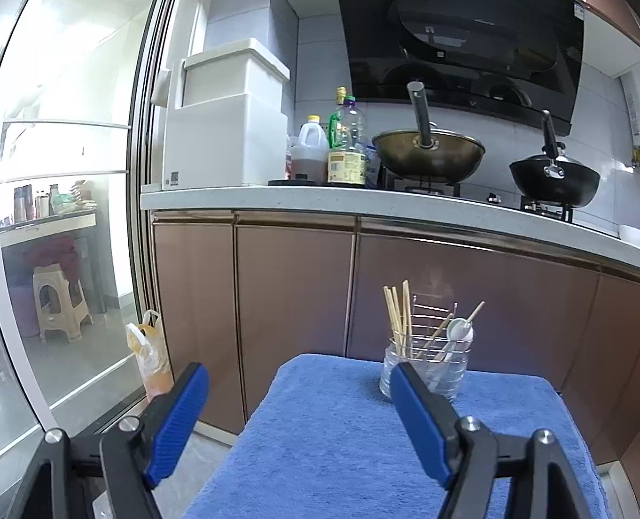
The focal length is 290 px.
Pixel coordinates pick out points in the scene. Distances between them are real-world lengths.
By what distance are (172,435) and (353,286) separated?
1.642 ft

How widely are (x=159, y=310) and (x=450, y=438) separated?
0.849 meters

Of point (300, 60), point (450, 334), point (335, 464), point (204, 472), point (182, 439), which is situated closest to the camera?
point (182, 439)

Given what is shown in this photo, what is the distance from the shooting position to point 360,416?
40.4cm

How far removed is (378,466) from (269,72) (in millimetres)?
844

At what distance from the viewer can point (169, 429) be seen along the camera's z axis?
0.067 m

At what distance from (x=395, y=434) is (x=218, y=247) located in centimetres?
51.7

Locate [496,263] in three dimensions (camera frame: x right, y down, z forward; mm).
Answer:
(335, 0, 473)

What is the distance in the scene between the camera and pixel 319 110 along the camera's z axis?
1.048m

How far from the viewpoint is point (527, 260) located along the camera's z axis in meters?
0.453

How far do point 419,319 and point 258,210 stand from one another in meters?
0.389

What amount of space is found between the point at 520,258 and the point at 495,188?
2.017ft

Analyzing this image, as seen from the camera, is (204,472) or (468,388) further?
(204,472)

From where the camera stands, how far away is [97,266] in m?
0.729

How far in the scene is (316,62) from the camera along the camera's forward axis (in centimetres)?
100.1

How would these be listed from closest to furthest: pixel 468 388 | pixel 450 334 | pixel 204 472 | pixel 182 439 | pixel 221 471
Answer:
pixel 182 439, pixel 221 471, pixel 450 334, pixel 468 388, pixel 204 472

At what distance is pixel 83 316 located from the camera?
0.672 metres

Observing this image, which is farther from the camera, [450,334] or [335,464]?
[450,334]

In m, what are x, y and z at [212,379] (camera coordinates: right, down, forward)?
(-0.296, 0.329, 0.708)

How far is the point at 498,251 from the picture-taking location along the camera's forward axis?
46.8 cm

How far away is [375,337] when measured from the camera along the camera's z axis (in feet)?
1.854

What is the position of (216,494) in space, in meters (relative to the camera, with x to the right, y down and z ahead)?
(-0.118, 0.274, 0.237)

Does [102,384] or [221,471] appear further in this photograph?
[102,384]
